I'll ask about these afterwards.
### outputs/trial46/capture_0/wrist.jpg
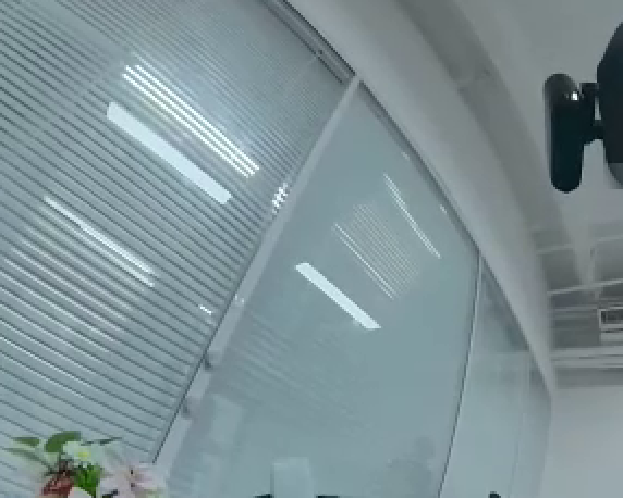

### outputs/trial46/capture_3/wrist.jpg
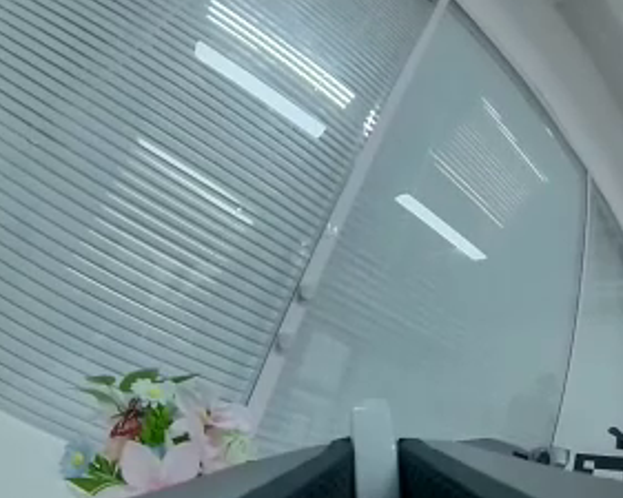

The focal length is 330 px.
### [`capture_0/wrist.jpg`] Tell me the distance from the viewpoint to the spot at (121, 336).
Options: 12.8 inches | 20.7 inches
20.7 inches

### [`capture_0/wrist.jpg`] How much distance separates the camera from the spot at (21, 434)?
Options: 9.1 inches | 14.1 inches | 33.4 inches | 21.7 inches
14.1 inches

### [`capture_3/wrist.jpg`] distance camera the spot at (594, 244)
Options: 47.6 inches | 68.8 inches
47.6 inches

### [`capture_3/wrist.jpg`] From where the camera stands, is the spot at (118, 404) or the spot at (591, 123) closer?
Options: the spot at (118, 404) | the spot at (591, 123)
the spot at (118, 404)

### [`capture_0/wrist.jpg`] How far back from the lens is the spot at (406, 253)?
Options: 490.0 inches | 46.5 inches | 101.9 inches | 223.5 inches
46.5 inches

